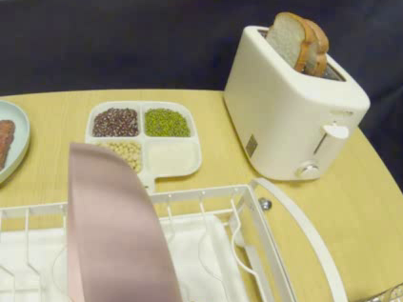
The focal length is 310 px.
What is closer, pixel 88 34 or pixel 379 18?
pixel 88 34

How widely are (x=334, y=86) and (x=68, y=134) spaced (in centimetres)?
39.1

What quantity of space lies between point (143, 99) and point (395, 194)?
0.507 meters

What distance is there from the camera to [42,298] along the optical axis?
249 mm

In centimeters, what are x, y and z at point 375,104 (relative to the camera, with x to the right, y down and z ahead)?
(54.6, -18.3, 83.6)

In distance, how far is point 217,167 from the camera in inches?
17.48

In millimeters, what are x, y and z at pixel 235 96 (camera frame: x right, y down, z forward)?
(57, -105, 507)

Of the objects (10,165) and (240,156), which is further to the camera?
(240,156)

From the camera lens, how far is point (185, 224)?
34.8cm

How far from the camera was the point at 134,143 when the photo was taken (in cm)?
43.3

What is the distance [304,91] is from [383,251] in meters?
0.291

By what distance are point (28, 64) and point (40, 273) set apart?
0.464 metres

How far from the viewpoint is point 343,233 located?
1.289ft

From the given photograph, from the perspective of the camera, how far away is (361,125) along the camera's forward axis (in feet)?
2.974

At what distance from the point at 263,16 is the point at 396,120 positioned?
1.958ft

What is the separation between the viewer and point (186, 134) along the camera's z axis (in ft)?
1.555

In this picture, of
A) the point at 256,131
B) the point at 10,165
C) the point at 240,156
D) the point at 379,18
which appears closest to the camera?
the point at 10,165

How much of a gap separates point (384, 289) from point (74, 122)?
0.560m

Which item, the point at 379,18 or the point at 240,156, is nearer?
the point at 240,156

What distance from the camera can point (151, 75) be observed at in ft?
2.062

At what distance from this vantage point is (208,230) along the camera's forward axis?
351 millimetres

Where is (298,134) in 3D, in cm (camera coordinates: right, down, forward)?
(12.2, -2.6, 37.2)

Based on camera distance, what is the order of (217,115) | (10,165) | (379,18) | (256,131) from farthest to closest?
(379,18) > (217,115) > (256,131) > (10,165)
